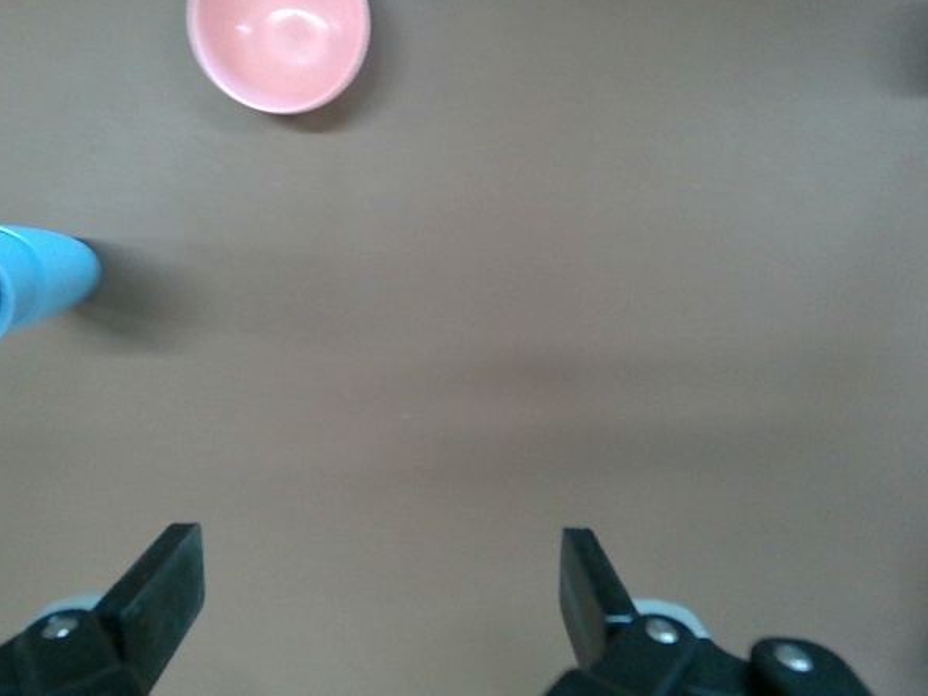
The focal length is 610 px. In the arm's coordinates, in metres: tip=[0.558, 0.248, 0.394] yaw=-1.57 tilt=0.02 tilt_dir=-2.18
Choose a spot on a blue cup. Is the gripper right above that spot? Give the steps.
Blue cup: pixel (5, 298)
Where the gripper would land: (406, 331)
Offset right in the image: about -0.257 m
Offset up in the image: about 0.048 m
Image right, in the arm's axes = (cos(yaw), sin(yaw)) = (cos(-1.57), sin(-1.57)) = (0.001, -1.000)
Image up, in the arm's axes = (-sin(yaw), cos(yaw)) = (1.000, 0.001)
Move = offset right * image right + offset up * image up = -0.257 * (0.001, -1.000) + 0.048 * (1.000, 0.001) = (0.048, 0.257) m
New position = tip + move = (0.558, 0.248) + (0.048, 0.257) = (0.606, 0.505) m
Length of the move = sqrt(0.048^2 + 0.257^2) = 0.261 m
Lined up (within 0.02 m)? 0.261 >= 0.02, so no
